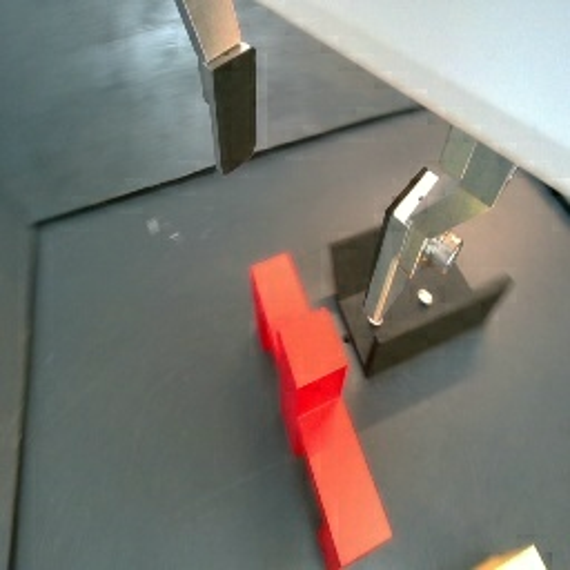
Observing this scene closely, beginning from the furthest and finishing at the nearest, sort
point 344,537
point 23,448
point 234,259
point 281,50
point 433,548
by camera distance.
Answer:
point 281,50
point 234,259
point 23,448
point 433,548
point 344,537

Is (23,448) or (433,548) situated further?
(23,448)

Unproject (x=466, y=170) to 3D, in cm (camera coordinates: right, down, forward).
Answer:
(5.0, -2.3, 9.1)

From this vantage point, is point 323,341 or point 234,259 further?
point 234,259

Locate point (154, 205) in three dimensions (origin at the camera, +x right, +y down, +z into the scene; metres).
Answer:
(-0.137, -0.068, 0.385)

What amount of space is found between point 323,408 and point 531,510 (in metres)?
0.167

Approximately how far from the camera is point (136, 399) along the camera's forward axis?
288 millimetres

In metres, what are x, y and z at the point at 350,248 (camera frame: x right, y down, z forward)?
(0.064, -0.026, 0.309)

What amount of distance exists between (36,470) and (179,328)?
0.134m

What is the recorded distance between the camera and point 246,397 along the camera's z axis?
287mm

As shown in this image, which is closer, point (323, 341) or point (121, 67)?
point (323, 341)

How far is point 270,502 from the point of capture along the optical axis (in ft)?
0.827

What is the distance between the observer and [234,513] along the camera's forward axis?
0.249 meters

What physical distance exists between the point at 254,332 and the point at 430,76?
0.854 ft

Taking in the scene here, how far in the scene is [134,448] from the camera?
0.271m

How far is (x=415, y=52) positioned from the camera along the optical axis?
0.213 feet

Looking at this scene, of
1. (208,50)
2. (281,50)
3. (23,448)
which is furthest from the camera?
(281,50)

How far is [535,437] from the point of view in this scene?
26.7 centimetres

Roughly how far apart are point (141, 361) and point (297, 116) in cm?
26.9

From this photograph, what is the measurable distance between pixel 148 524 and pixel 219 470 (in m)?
0.056

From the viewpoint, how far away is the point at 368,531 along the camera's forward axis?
18.3 centimetres

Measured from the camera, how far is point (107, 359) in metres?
0.305

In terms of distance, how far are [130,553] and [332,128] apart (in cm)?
38.0
